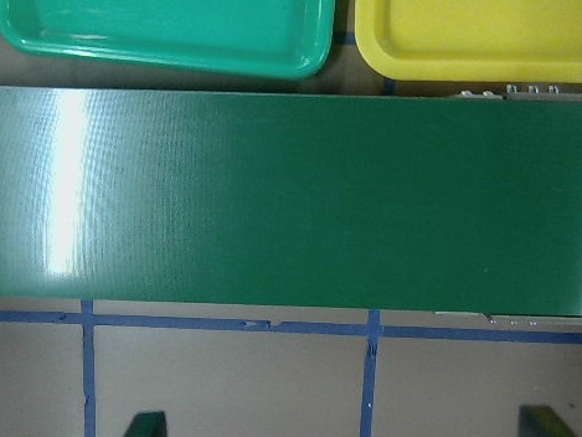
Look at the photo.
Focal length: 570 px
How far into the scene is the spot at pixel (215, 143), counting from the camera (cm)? Looks like 39.8 centimeters.
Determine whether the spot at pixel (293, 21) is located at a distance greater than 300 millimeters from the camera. Yes
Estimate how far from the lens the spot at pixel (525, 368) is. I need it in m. 0.492 meters from the camera.
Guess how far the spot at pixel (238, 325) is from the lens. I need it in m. About 0.495 meters from the camera.
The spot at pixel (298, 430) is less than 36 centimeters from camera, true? No
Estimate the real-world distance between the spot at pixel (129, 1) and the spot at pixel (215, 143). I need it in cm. Estimated: 14.6 centimeters.
